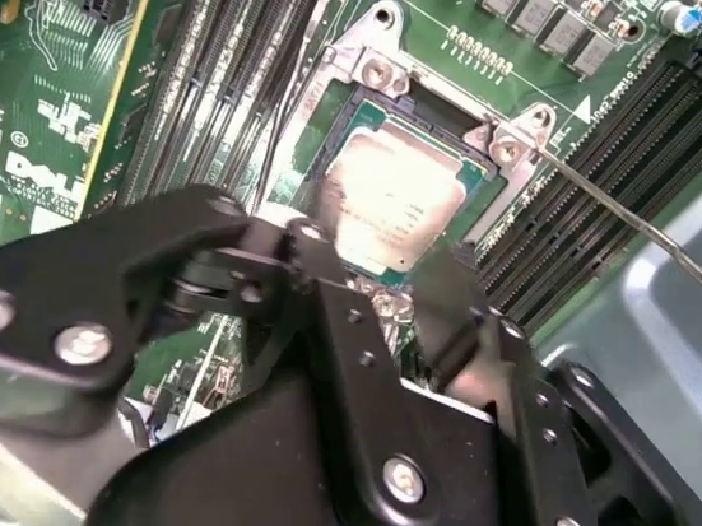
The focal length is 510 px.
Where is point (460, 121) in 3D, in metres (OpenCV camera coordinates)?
(0.033, -0.043, 0.153)

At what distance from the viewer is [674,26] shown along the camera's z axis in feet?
0.43

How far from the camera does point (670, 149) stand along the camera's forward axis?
6.07 inches

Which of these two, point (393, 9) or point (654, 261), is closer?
point (393, 9)

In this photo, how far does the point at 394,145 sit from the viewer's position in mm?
152

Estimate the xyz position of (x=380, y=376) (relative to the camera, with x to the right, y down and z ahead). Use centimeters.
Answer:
(0.5, 1.8, 7.9)

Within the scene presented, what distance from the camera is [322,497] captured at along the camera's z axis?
0.06m

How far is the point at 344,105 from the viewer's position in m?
0.15

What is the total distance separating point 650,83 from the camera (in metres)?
0.14

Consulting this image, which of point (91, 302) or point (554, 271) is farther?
point (554, 271)

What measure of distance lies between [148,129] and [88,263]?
3.57 inches

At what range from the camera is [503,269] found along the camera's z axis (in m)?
0.18

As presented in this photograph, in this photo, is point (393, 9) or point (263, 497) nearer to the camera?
point (263, 497)

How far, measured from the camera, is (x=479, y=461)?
82mm

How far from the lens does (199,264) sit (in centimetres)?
9.9

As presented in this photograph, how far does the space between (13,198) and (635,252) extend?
0.22 m

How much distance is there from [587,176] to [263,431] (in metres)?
0.14

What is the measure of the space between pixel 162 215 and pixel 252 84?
68 mm

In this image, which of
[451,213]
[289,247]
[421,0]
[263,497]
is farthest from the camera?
[451,213]

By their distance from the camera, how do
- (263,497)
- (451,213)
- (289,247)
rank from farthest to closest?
(451,213)
(289,247)
(263,497)

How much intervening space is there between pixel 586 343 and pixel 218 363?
0.480 ft

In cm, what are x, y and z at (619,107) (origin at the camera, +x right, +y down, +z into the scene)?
(8.1, -4.7, 15.1)

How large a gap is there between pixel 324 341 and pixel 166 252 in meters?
0.03
